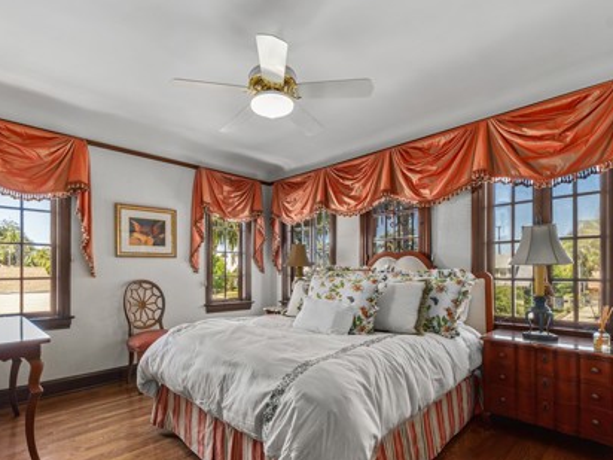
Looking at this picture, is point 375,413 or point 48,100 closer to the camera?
point 375,413

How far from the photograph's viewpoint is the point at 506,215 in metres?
3.36

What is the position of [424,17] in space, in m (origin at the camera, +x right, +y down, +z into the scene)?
(0.64, -1.17, 2.25)

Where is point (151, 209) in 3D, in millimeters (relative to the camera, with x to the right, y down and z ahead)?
(-1782, -221, 4158)

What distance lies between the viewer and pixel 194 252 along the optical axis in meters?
4.48

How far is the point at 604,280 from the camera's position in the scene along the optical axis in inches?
111

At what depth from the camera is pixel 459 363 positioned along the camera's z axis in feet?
8.33

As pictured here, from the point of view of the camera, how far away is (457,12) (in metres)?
2.23

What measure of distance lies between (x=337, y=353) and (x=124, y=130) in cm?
311

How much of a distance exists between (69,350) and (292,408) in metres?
2.92

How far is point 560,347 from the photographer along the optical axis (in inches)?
97.8

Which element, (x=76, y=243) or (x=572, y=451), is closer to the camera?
(x=572, y=451)

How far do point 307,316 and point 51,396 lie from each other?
2538 mm

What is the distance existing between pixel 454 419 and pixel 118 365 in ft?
10.6

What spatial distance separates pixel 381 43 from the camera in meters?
2.48

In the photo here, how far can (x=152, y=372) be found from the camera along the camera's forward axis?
2485 mm

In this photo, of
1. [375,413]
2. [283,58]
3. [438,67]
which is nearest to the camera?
[375,413]

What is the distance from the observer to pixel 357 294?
9.23ft

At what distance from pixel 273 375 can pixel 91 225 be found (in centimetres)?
279

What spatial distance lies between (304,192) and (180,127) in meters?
1.77

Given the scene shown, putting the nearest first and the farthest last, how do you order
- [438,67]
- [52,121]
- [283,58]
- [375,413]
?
[375,413]
[283,58]
[438,67]
[52,121]

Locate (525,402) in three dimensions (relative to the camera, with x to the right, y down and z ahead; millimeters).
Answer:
(1494, 1197, 2578)

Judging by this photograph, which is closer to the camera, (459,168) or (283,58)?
(283,58)
